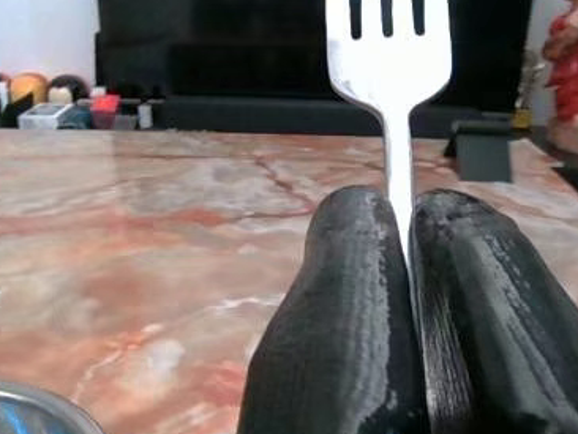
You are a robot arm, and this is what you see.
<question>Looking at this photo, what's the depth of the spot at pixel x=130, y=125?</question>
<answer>151.5 centimetres</answer>
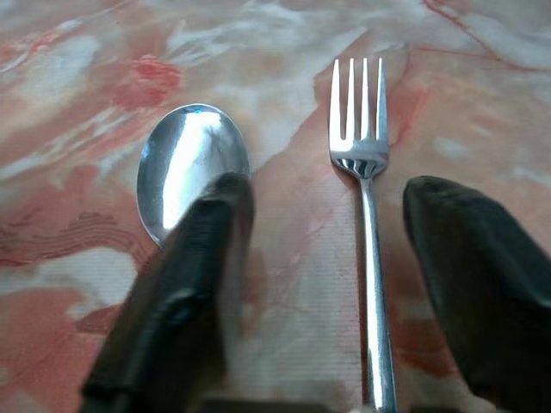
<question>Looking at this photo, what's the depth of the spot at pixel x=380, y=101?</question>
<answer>15.2 centimetres</answer>
